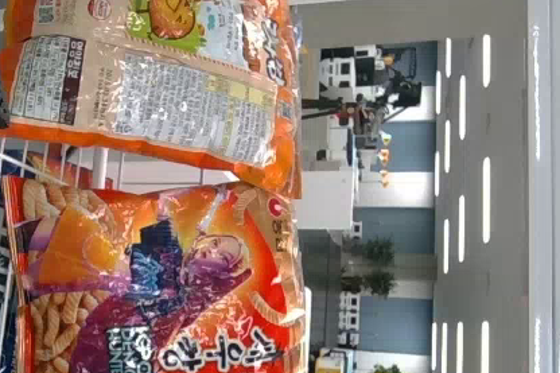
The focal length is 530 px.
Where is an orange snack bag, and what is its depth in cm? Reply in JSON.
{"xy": [135, 57], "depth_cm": 34.3}
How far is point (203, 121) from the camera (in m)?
0.36
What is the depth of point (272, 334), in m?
0.39
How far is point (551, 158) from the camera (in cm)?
36.6
